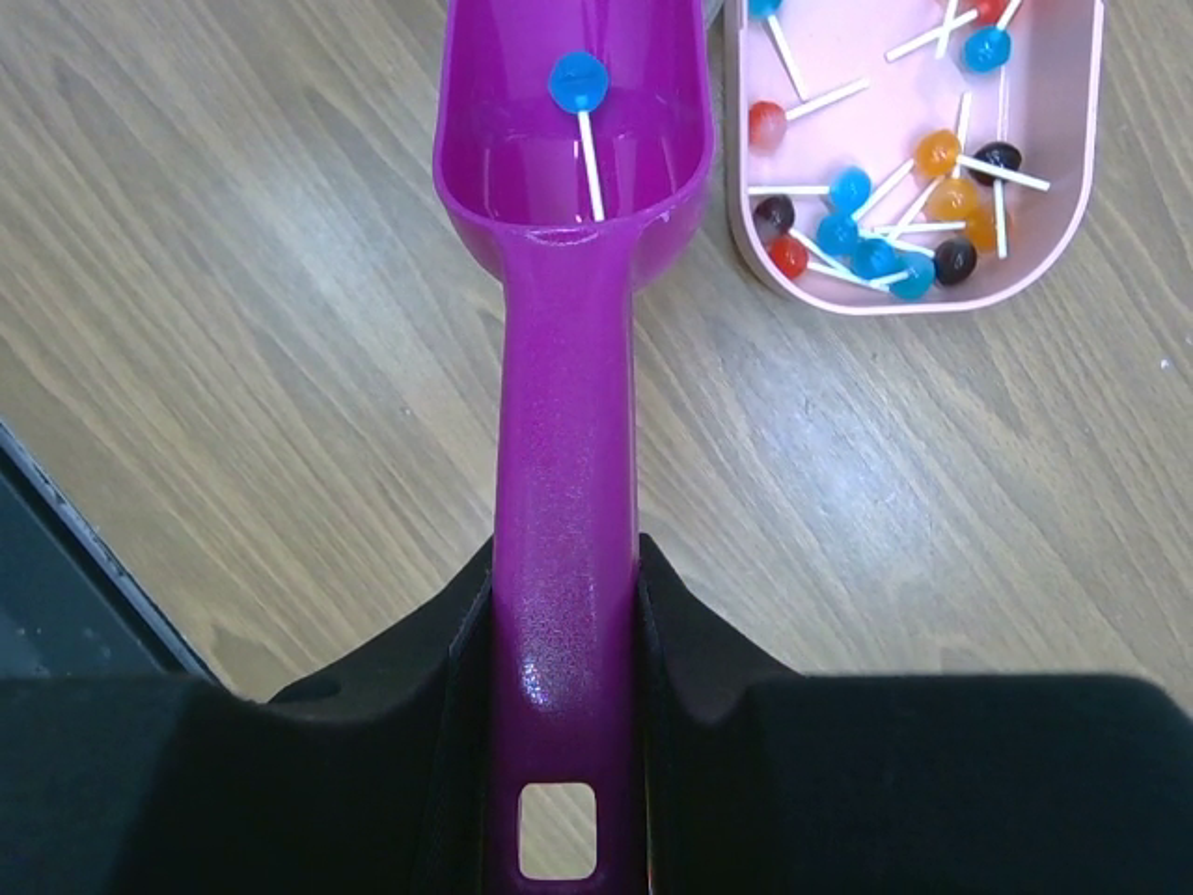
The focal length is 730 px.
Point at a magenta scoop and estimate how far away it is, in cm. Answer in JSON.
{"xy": [511, 178], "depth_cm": 17.8}
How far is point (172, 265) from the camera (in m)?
0.272
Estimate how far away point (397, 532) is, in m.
0.289
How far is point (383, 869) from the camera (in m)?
0.064
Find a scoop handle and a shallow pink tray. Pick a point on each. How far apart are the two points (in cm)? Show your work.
Scoop handle: pixel (565, 541), depth ~ 11.0 cm
Shallow pink tray: pixel (1041, 97), depth ~ 22.9 cm
Offset across the image ~ 19.1 cm
Depth offset = 22.9 - 11.0 = 11.9 cm
Straight-line distance = sqrt(offset across the image**2 + depth offset**2) = sqrt(19.1**2 + 11.9**2) = 22.5 cm
